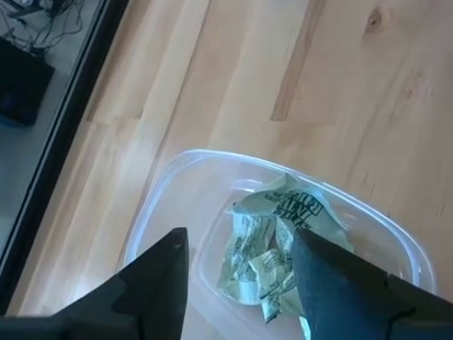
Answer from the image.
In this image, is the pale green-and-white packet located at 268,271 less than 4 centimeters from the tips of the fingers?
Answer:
nope
